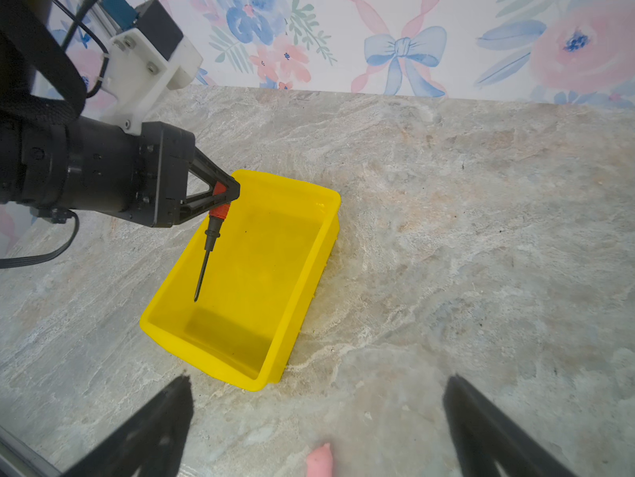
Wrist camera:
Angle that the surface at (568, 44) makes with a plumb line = 4°
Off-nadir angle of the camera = 31°
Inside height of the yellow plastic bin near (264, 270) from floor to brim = 71 mm
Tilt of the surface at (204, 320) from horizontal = 3°
